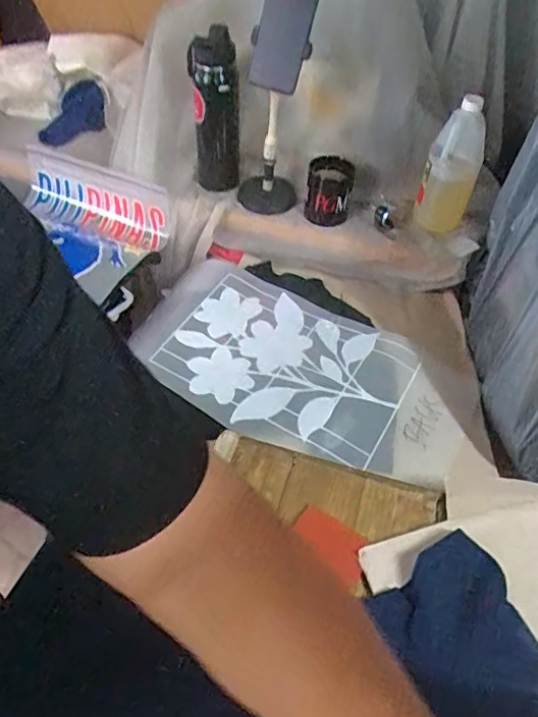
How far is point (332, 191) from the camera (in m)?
1.014
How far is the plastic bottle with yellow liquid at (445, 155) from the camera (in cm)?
97.6
